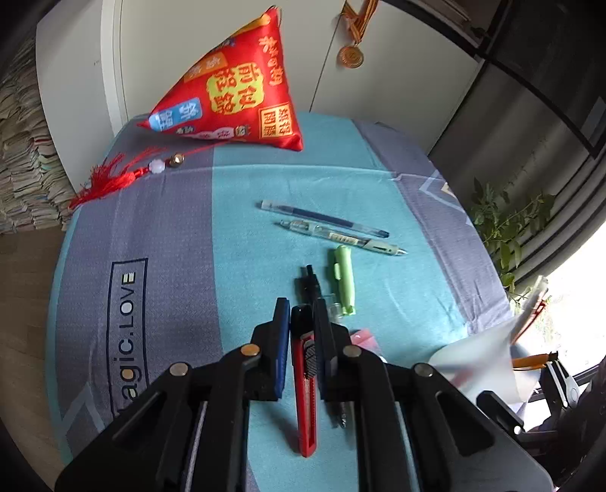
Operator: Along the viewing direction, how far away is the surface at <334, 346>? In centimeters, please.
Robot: That's 8.6 centimeters.
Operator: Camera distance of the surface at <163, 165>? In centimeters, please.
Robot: Approximately 23.1 centimeters.
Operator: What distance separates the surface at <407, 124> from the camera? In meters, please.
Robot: The camera is 0.669 meters from the surface at <407, 124>.
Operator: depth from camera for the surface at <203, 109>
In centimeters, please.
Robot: It's roughly 19.6 centimeters from the lens.
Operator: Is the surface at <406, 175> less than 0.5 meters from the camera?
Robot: yes
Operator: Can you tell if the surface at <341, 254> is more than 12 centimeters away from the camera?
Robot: yes
